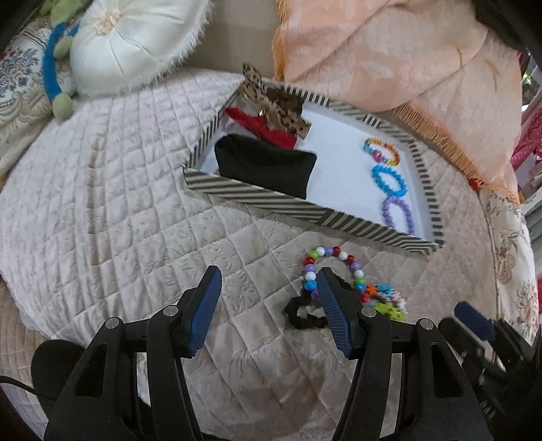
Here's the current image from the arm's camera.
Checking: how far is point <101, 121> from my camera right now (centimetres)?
25cm
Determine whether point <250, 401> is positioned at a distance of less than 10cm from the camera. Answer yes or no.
No
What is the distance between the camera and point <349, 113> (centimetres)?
31cm
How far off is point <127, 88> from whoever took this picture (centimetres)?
29cm
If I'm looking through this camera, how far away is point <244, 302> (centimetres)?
17cm
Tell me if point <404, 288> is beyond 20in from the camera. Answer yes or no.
No
